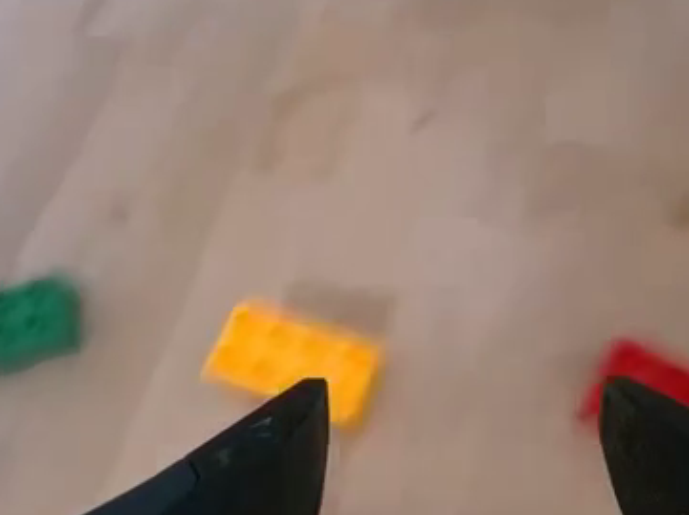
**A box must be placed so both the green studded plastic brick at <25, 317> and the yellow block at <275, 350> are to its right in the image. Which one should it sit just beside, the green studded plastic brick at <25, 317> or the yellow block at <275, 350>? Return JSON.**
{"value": "the green studded plastic brick"}

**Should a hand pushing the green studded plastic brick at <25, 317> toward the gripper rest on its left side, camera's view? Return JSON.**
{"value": "yes"}

